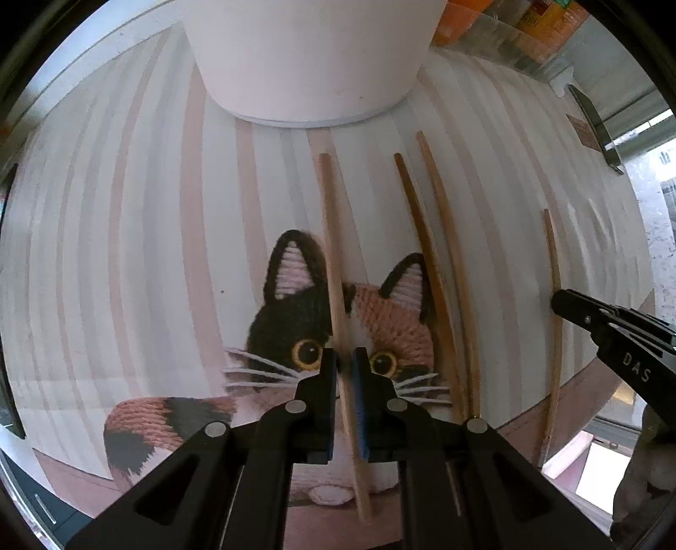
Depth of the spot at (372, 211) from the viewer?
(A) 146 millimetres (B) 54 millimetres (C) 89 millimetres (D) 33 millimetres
(A)
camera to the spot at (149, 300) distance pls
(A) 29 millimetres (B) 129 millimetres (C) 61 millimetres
(B)
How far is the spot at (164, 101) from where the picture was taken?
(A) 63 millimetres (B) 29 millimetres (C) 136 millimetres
(C)
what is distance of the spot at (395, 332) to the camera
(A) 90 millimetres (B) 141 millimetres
(B)
